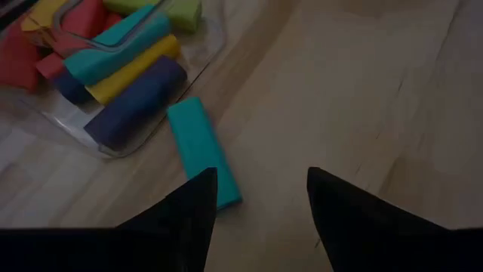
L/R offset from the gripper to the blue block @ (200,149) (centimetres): 3.7 to the left
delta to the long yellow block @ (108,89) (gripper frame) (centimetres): 10.7 to the left; 2.9 up; 7.9 forward
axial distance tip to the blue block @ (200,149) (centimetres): 4.2
